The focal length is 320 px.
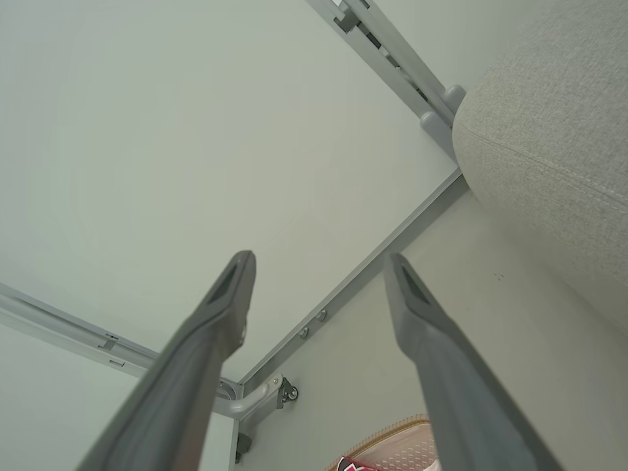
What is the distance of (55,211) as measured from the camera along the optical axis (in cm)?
67.4

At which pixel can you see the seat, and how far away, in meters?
[602,131], 0.208 meters

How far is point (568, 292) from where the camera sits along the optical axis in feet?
1.558

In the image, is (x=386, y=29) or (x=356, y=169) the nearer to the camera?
(x=386, y=29)

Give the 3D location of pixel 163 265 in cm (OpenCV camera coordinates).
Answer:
(-36.2, 7.2, 76.7)

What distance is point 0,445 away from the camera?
1.723 ft

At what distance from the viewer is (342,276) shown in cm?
83.0

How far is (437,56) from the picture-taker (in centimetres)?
60.0

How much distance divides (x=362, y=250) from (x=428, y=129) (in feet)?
1.023

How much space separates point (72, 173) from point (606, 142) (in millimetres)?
816

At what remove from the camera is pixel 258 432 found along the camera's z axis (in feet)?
2.965

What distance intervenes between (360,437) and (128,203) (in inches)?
26.89

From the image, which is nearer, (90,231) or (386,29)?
(386,29)

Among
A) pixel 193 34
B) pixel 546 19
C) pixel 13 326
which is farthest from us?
pixel 13 326

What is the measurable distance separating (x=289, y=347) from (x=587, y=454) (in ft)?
2.529

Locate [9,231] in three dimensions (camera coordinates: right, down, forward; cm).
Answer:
(-67.9, -0.9, 67.9)

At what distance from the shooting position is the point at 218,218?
723mm

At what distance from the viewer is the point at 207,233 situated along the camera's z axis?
2.420 feet
